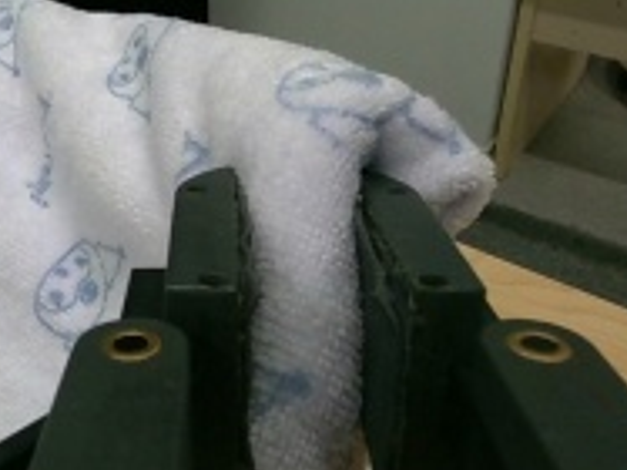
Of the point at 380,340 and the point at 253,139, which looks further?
the point at 253,139

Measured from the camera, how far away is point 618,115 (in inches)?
69.59

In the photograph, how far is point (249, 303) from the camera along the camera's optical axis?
0.095m

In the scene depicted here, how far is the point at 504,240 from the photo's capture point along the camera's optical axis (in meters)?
1.421

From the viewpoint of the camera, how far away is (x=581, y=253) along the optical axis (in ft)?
4.585

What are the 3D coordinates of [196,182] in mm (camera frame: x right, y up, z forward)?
(-18, 8, 109)

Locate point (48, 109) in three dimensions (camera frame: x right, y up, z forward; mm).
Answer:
(-59, 28, 156)

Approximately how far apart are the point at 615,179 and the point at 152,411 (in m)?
1.640

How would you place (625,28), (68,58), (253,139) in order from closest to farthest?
(253,139), (68,58), (625,28)

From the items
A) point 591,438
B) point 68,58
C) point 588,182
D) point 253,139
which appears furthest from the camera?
point 588,182

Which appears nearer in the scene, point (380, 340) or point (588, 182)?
point (380, 340)

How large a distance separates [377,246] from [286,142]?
0.96 inches

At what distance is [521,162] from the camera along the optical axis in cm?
162.0

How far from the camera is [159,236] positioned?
0.122 m

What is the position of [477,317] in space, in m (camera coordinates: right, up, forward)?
(0.017, -0.009, 0.081)

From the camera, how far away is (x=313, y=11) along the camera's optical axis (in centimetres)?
152.2

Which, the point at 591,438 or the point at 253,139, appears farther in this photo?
the point at 253,139

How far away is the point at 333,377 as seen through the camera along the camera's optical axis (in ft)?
0.308

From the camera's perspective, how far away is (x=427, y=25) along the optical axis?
4.664ft

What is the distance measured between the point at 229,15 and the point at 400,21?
1.370 ft

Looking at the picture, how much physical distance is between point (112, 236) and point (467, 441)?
0.076 metres

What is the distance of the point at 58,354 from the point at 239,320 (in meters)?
0.055

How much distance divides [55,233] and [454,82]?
1400 mm
